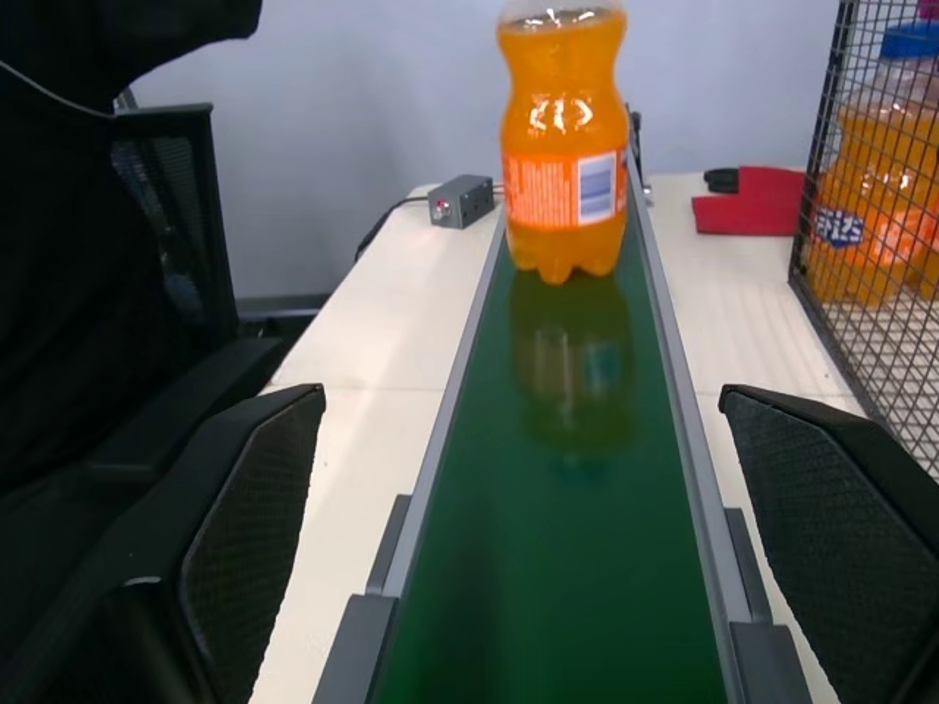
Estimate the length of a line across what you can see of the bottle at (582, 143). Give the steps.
True size ≈ 6.1 cm
Edge pixels: (501, 147), (627, 142)
Size in the image = sqrt((627 - 501)^2 + (147 - 142)^2) = 126 px
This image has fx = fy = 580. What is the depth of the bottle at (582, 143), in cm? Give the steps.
Depth = focal length * true size / size in the image = 580 * 6.1 / 126 = 28.1 cm
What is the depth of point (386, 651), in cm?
14.1
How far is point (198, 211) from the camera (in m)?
0.75
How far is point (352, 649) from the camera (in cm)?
14.4
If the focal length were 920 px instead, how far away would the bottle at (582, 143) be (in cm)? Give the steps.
Depth = focal length * true size / size in the image = 920 * 6.1 / 126 = 44.5 cm
